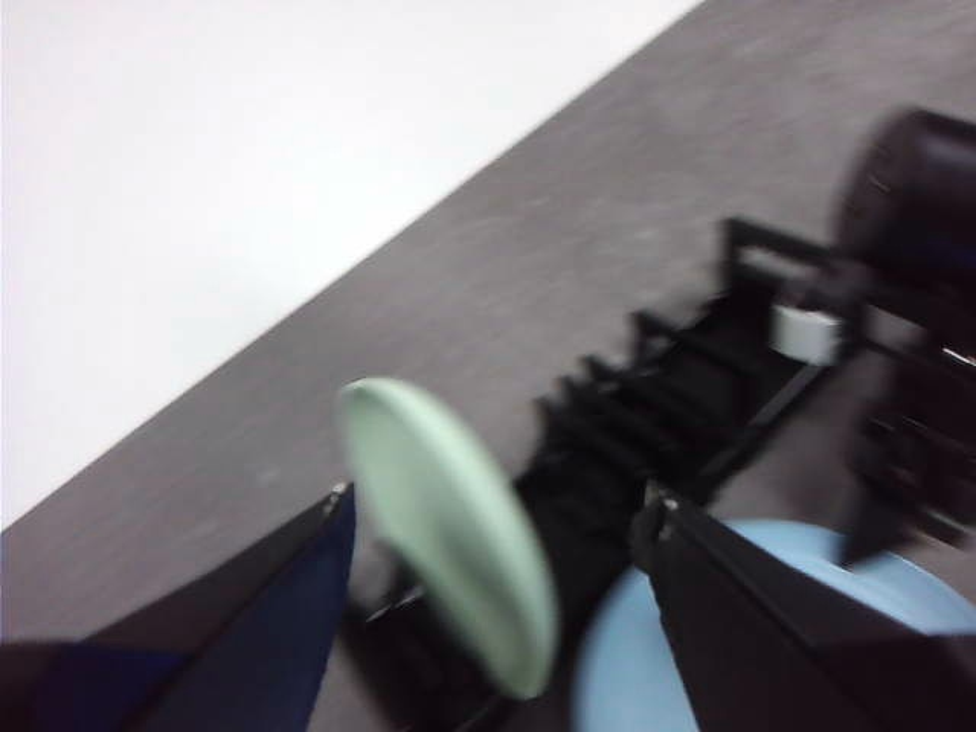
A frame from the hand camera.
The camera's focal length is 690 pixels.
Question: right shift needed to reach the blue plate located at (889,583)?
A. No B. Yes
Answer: B

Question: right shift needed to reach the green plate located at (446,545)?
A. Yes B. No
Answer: B

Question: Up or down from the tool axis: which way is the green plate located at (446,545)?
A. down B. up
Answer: A

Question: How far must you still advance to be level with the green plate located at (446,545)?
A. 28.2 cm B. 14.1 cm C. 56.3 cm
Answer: A

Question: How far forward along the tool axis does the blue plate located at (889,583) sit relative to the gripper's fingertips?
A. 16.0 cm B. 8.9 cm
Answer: A

